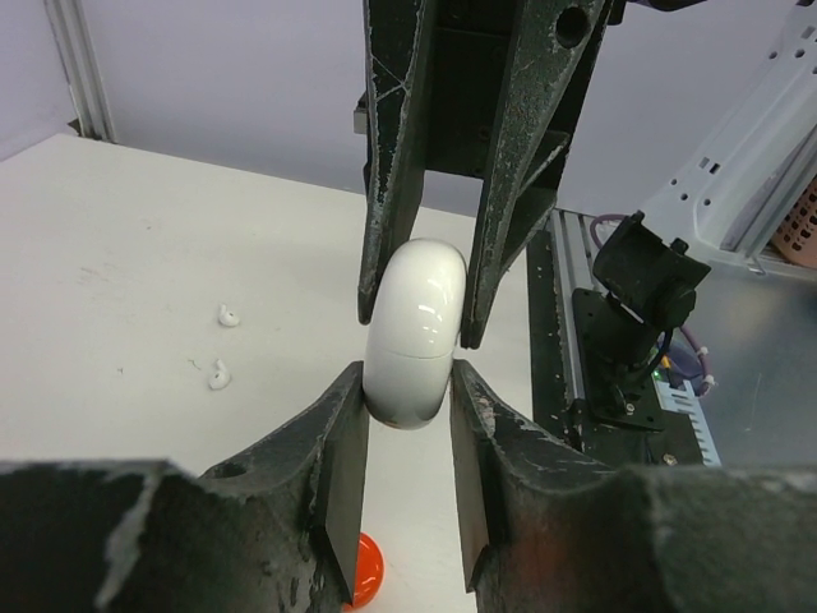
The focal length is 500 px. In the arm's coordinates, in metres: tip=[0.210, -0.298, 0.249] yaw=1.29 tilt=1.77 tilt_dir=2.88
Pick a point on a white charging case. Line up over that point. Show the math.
White charging case: pixel (416, 304)
Where the gripper would land: (408, 369)
Offset right in the picture: about -0.002 m
Offset up in the picture: about -0.018 m (as if seen from straight overhead; perspective puts the point's pixel above the landing spot)
Picture right, in the arm's axes = (cos(yaw), sin(yaw)) = (cos(1.29), sin(1.29)) = (0.277, 0.961)
Picture up, in the arm's axes = (-sin(yaw), cos(yaw)) = (-0.961, 0.277)
Move = offset right * picture right + offset up * picture up = -0.002 * (0.277, 0.961) + (-0.018) * (-0.961, 0.277) = (0.017, -0.007) m
Goal = tip + move = (0.210, -0.298) + (0.017, -0.007) = (0.227, -0.305) m
Length of the move = sqrt(0.017^2 + (-0.007)^2) = 0.018 m
Lined up to begin with (within 0.02 m)? 0.018 < 0.02, so yes
